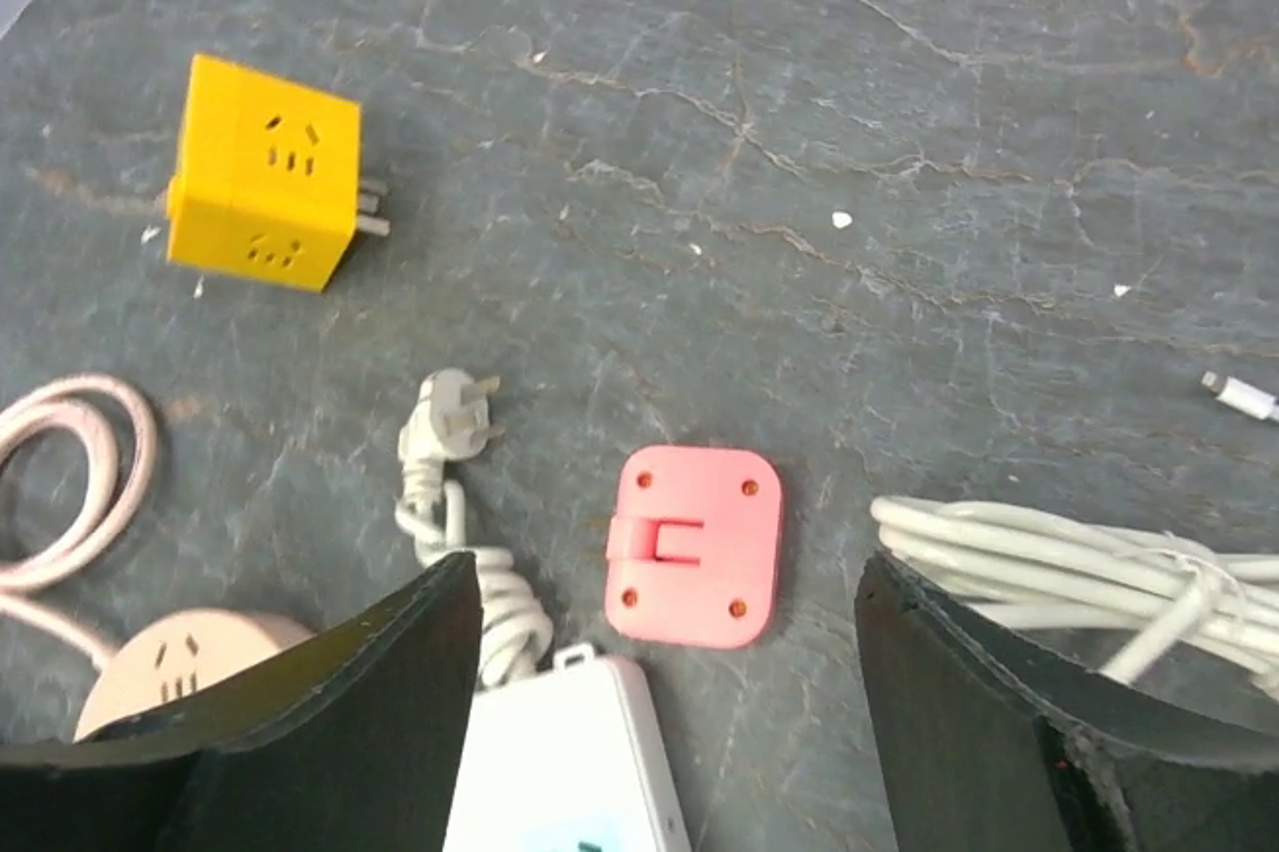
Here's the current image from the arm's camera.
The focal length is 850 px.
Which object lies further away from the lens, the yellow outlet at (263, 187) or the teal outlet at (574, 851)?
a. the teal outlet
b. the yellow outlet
b.
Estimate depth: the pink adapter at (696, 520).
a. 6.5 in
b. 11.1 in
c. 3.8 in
b.
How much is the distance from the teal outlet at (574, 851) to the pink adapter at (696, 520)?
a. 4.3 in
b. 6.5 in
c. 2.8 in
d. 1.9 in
a.
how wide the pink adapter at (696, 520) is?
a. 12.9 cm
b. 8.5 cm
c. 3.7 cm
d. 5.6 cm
d.
